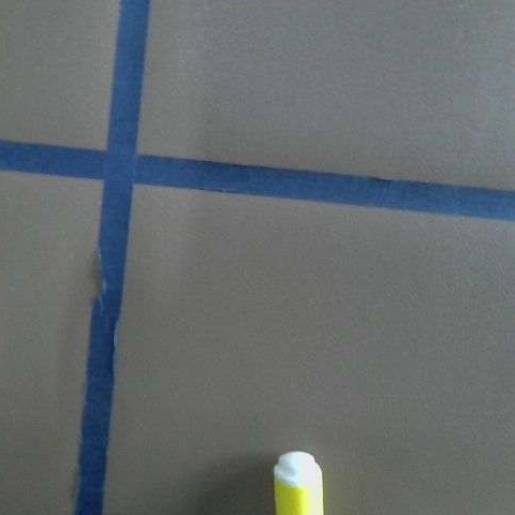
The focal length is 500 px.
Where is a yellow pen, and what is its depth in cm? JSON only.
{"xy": [297, 474], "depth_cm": 16.1}
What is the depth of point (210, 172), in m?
0.170
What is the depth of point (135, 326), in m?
0.172
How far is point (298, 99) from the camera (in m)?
0.169
